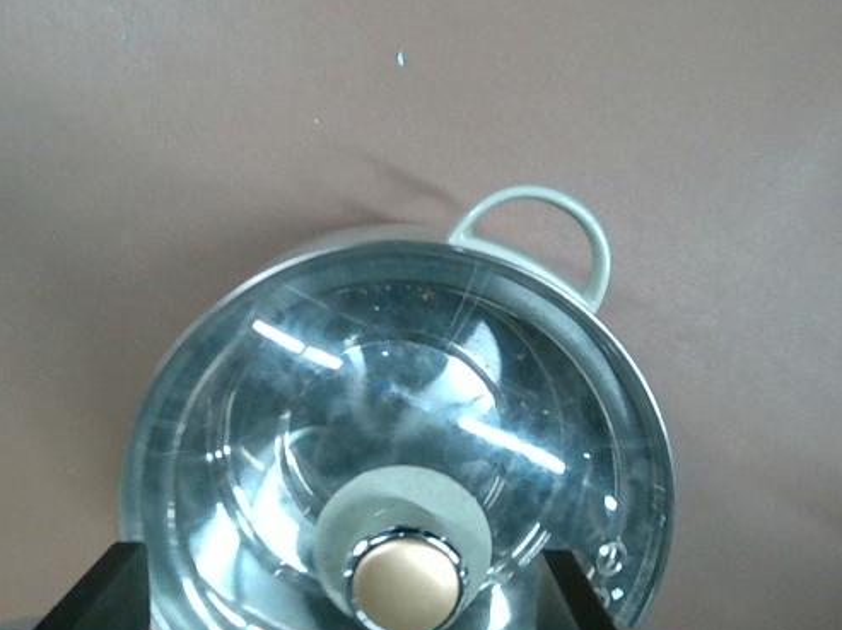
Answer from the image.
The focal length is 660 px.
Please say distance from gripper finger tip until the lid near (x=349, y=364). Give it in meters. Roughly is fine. 0.17
